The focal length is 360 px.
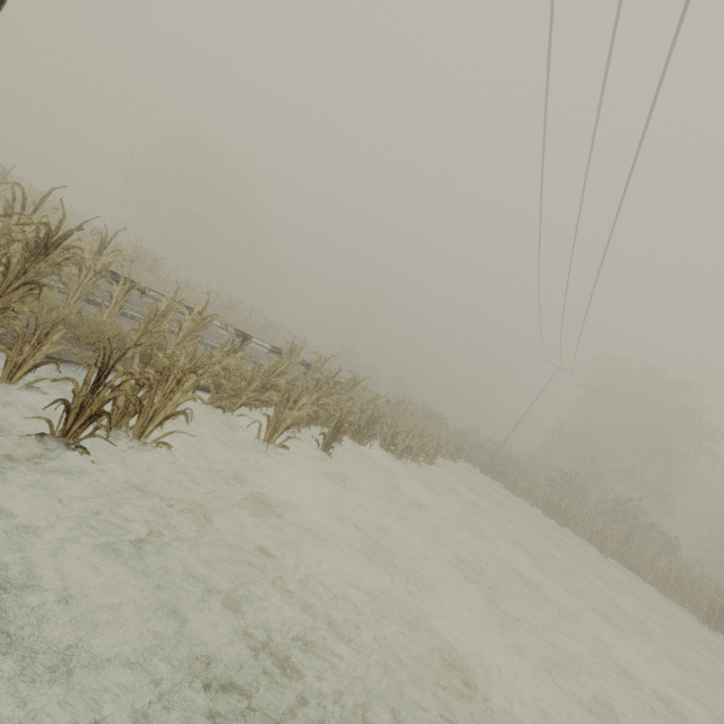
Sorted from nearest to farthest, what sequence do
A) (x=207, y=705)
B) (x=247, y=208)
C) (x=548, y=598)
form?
(x=207, y=705) < (x=548, y=598) < (x=247, y=208)

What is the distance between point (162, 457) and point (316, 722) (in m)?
3.96

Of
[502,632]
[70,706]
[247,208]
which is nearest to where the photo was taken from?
[70,706]

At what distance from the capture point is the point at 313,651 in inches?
143

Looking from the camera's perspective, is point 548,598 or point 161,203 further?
point 161,203

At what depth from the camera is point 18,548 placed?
291 centimetres

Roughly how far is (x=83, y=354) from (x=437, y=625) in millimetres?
6926

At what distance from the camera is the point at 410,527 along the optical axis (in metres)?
8.66

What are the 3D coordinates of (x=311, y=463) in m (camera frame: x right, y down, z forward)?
(-1.28, 2.57, 9.18)

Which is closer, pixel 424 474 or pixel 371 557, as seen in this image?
pixel 371 557

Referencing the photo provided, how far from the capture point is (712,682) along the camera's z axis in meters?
10.1

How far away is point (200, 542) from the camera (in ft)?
13.7

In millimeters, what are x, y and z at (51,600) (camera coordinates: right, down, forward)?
(-2300, 1764, 2682)

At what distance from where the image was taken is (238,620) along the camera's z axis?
3455 millimetres

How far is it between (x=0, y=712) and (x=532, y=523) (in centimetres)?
2126

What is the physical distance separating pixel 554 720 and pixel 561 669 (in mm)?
1721

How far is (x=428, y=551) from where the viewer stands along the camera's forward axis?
25.8ft

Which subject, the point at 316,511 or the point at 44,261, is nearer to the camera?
the point at 44,261

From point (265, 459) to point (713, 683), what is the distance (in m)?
14.0

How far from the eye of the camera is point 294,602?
13.6 ft
